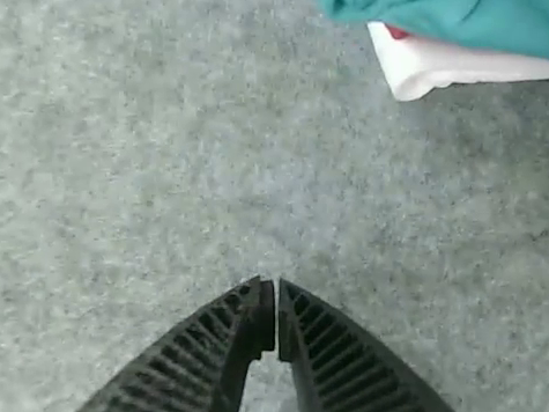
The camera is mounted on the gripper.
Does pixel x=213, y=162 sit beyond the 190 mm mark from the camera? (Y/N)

N

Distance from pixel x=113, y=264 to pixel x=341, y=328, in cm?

6.4 cm

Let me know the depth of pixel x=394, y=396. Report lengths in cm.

9.0 cm

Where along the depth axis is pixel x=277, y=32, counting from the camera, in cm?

14.1 cm

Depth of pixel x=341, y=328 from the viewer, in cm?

10.9 cm

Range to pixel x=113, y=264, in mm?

139 mm

